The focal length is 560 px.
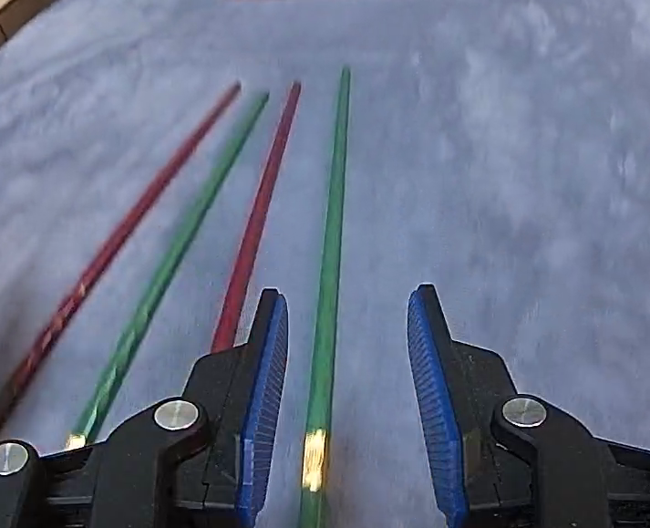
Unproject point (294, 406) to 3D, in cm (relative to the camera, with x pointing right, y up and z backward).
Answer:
(-1.1, -5.0, -19.5)

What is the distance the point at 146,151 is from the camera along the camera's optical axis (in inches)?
11.38

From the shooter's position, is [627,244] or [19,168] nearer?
[627,244]

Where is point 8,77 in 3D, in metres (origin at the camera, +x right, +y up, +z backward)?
(-0.252, 0.136, -0.378)

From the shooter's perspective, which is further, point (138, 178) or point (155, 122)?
point (155, 122)

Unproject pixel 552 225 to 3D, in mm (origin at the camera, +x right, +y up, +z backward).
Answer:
(91, 13, -215)

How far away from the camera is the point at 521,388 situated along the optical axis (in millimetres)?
181

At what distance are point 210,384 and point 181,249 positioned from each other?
0.512 ft

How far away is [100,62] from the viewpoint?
357mm

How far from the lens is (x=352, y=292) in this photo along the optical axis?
0.217 m

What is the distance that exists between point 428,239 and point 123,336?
0.129m

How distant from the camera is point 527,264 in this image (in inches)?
8.19

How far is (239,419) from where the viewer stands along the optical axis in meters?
0.086

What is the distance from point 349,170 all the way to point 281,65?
10.1 centimetres

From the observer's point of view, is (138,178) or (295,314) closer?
(295,314)

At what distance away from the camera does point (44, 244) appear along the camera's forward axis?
26.3 centimetres

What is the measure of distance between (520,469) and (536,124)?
0.209 m

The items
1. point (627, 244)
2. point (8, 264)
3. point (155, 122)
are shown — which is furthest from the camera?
point (155, 122)

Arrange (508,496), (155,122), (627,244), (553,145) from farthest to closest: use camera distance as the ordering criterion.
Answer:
(155,122) > (553,145) > (627,244) > (508,496)

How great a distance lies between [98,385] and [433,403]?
0.158 metres

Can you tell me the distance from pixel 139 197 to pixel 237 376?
0.196 meters

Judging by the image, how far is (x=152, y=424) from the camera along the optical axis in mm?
80

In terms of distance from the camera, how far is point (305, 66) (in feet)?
1.007
